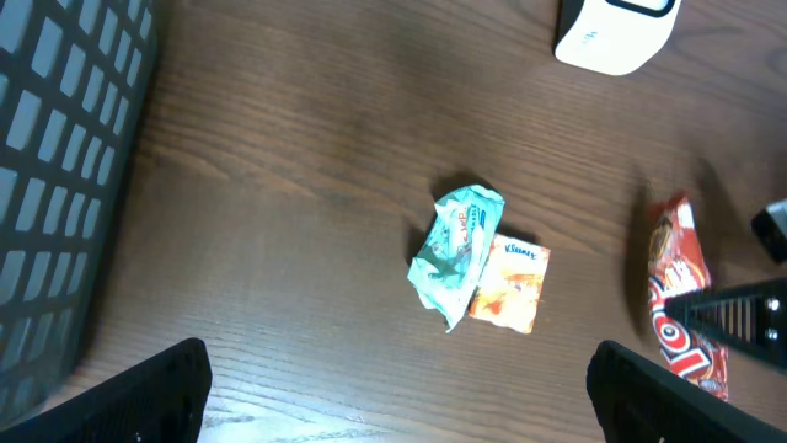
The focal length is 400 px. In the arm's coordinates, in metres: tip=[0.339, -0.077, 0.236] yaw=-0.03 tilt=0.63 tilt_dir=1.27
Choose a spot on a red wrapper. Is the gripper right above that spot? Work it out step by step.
Red wrapper: pixel (695, 356)
Going straight down, the gripper lands at: (336, 305)
Offset right in the image ~ 0.281 m
Offset up in the image ~ -0.036 m
Image right, in the arm's axes = (cos(yaw), sin(yaw)) = (cos(-0.03), sin(-0.03)) = (1.000, -0.030)
Image up, in the arm's axes = (-sin(yaw), cos(yaw)) = (0.030, 1.000)
Move = offset right * image right + offset up * image up = 0.281 * (1.000, -0.030) + (-0.036) * (0.030, 1.000) = (0.280, -0.044) m
Goal = tip + move = (0.339, -0.077) + (0.280, -0.044) = (0.619, -0.121) m
Distance to move = sqrt(0.280**2 + (-0.044)**2) = 0.283 m
Lined up (within 0.02 m)? 0.283 >= 0.02, so no
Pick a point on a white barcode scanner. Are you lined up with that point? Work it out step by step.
White barcode scanner: pixel (612, 31)
Going straight down, the gripper lands at: (336, 305)
Offset right in the image ~ 0.225 m
Offset up in the image ~ 0.238 m
Image right, in the arm's axes = (cos(yaw), sin(yaw)) = (cos(-0.03), sin(-0.03)) = (1.000, -0.030)
Image up, in the arm's axes = (-sin(yaw), cos(yaw)) = (0.030, 1.000)
Move = offset right * image right + offset up * image up = 0.225 * (1.000, -0.030) + 0.238 * (0.030, 1.000) = (0.232, 0.231) m
Goal = tip + move = (0.339, -0.077) + (0.232, 0.231) = (0.571, 0.154) m
Distance to move = sqrt(0.232**2 + 0.231**2) = 0.327 m
Lined up (within 0.02 m)? 0.327 >= 0.02, so no
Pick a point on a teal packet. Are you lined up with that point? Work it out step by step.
Teal packet: pixel (444, 276)
Going straight down, the gripper lands at: (336, 305)
Offset right in the image ~ 0.079 m
Offset up in the image ~ 0.025 m
Image right, in the arm's axes = (cos(yaw), sin(yaw)) = (cos(-0.03), sin(-0.03)) = (1.000, -0.030)
Image up, in the arm's axes = (-sin(yaw), cos(yaw)) = (0.030, 1.000)
Move = offset right * image right + offset up * image up = 0.079 * (1.000, -0.030) + 0.025 * (0.030, 1.000) = (0.080, 0.023) m
Goal = tip + move = (0.339, -0.077) + (0.080, 0.023) = (0.419, -0.054) m
Distance to move = sqrt(0.080**2 + 0.023**2) = 0.083 m
Lined up (within 0.02 m)? 0.083 >= 0.02, so no
